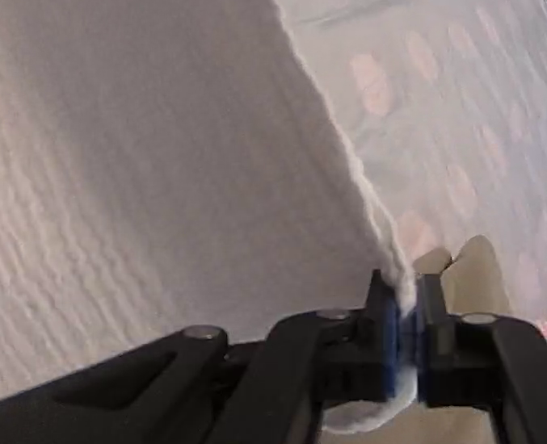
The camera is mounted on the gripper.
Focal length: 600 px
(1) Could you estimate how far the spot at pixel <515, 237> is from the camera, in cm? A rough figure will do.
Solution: 76cm
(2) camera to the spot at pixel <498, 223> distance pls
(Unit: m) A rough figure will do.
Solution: 0.74m
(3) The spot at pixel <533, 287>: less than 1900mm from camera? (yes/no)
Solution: yes
